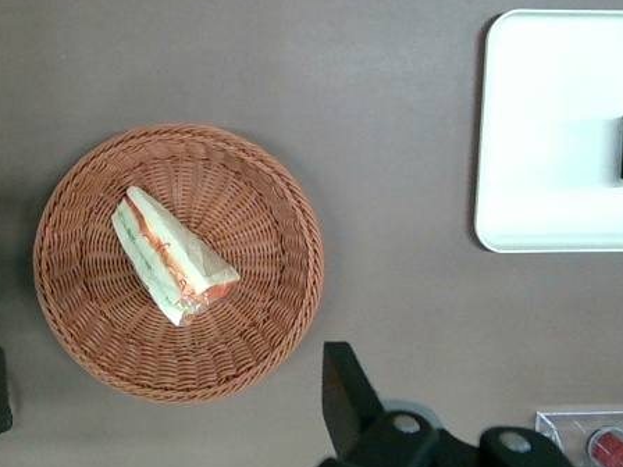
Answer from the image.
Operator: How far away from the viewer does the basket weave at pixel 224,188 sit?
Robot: 22.7 in
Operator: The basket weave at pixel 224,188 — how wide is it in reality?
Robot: 11.4 in
